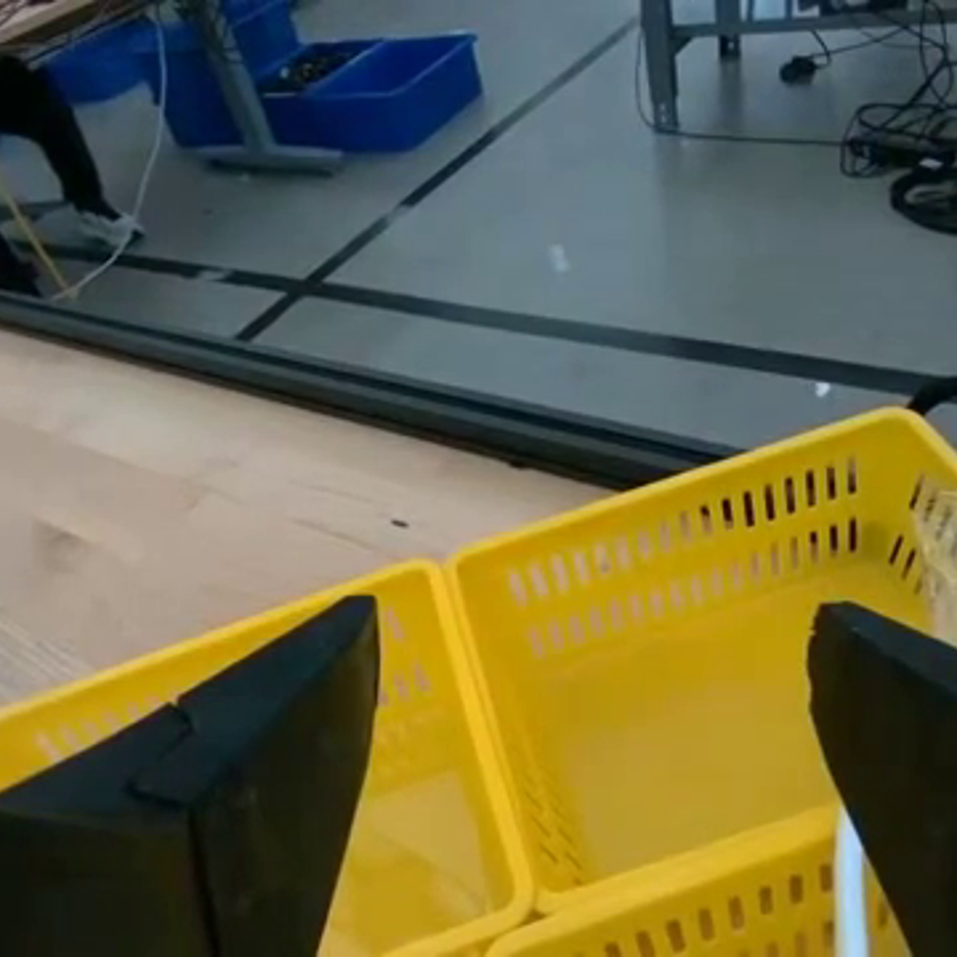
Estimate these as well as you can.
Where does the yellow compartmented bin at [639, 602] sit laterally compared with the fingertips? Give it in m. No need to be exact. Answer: Close to 0.03m right.
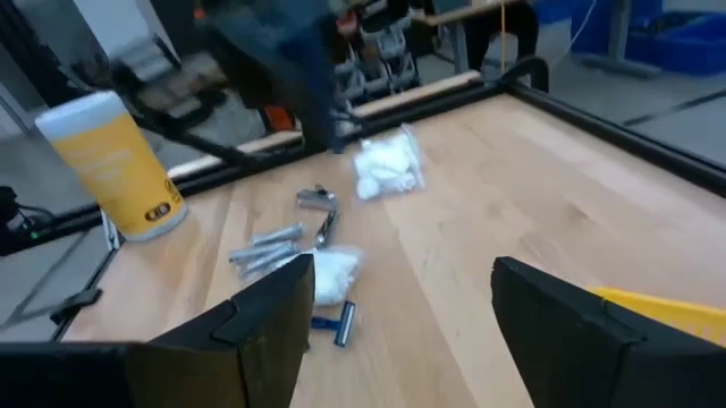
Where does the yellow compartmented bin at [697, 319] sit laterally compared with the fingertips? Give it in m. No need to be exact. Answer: Close to 0.19m right.
